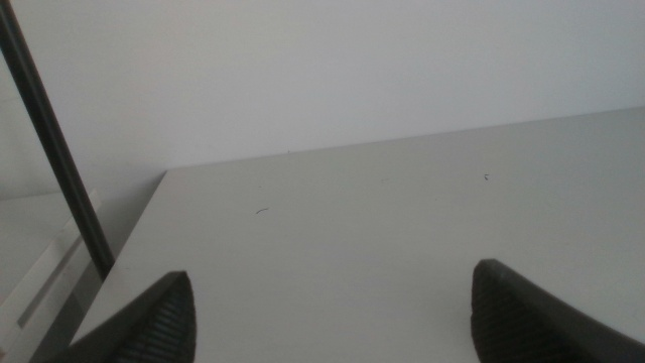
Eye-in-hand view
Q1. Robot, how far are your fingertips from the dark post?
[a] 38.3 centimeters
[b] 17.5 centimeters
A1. a

